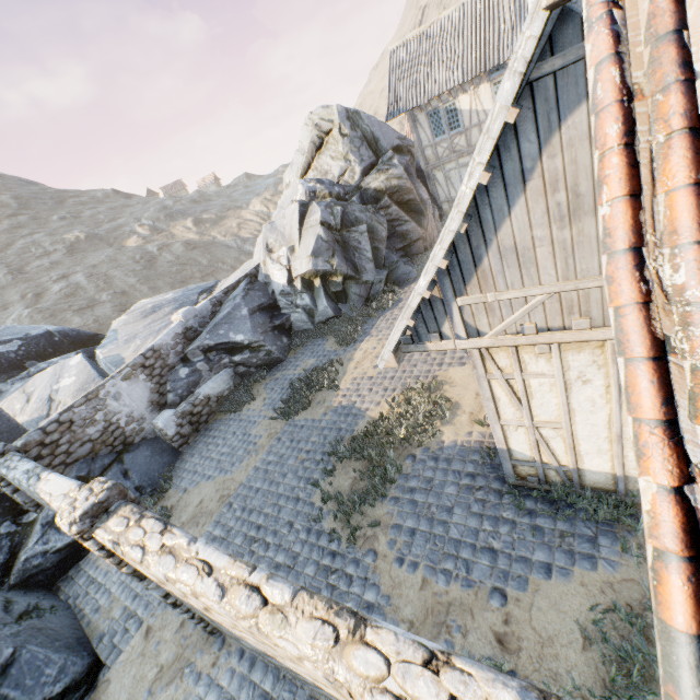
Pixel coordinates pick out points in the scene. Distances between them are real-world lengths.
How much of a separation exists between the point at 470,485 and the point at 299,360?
819 cm

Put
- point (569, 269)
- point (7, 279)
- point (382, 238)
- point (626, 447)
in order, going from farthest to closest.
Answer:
1. point (7, 279)
2. point (382, 238)
3. point (626, 447)
4. point (569, 269)

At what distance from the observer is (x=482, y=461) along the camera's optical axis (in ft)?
21.2

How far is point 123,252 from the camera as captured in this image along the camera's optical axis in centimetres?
5200

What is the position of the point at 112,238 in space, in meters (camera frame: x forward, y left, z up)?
(58.47, 39.74, 18.55)

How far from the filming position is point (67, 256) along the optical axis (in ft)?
173

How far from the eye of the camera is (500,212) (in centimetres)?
328

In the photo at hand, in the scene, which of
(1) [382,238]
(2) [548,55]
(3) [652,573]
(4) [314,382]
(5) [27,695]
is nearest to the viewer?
(3) [652,573]

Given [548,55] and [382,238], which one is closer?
[548,55]

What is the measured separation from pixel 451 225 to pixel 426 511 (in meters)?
4.89

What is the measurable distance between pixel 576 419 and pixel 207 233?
205 feet

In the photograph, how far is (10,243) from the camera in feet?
192

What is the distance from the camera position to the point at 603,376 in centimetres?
402

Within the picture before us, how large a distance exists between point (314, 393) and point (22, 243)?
74026 mm

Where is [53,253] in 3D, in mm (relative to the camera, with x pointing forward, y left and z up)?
(54281, 46054, 15012)

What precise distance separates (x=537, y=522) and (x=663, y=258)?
5.14m

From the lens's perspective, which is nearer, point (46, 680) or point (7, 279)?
point (46, 680)

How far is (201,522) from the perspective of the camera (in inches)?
321

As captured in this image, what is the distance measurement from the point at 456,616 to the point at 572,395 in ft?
10.9

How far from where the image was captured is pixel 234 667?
5.30 m

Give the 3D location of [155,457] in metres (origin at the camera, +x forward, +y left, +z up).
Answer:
(10.57, 5.86, -3.25)

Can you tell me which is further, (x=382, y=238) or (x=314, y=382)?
(x=382, y=238)

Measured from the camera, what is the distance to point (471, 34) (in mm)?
15883
